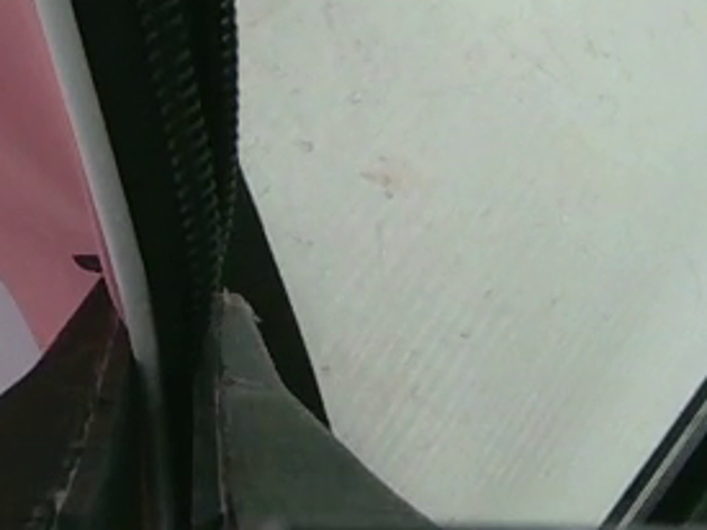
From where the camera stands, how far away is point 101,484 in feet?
0.281

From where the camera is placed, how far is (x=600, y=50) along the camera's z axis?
302 mm

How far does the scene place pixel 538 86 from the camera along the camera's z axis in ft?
0.977

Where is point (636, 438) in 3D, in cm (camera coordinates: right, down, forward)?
(8.2, 5.0, 34.4)

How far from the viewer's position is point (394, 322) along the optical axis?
0.988 ft

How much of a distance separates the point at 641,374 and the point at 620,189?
0.057 meters

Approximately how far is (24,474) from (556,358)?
25.5 cm

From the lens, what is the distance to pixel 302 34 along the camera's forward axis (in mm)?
268

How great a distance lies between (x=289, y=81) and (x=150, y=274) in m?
0.167

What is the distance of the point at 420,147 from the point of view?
289 mm

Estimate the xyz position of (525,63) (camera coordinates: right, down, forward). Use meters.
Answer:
(0.044, -0.053, 0.295)

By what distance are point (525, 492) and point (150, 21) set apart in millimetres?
262

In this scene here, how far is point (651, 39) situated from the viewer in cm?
30.8

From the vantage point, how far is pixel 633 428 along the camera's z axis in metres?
0.343

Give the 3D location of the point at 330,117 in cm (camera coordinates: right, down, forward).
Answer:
(-0.6, -3.7, 27.7)

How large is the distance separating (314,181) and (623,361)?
11.3cm

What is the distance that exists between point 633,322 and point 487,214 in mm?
60

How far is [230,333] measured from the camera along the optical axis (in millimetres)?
119
